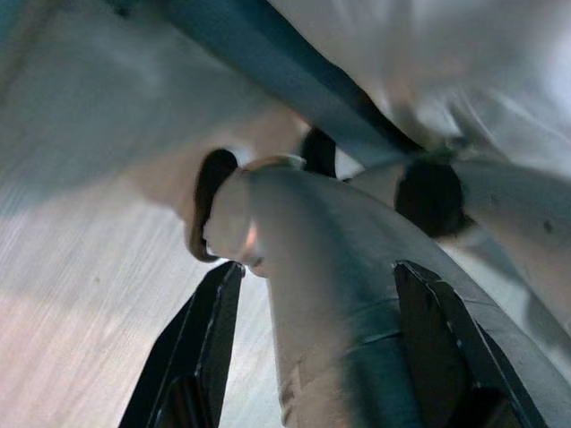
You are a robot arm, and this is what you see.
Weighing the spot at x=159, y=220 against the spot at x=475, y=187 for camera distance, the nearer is the spot at x=475, y=187.
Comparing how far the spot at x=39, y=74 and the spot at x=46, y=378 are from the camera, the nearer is the spot at x=39, y=74.
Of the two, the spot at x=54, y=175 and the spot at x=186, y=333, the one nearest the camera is the spot at x=186, y=333.
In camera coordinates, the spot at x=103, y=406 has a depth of 586 mm.
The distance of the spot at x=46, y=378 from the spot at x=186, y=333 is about 637 mm.
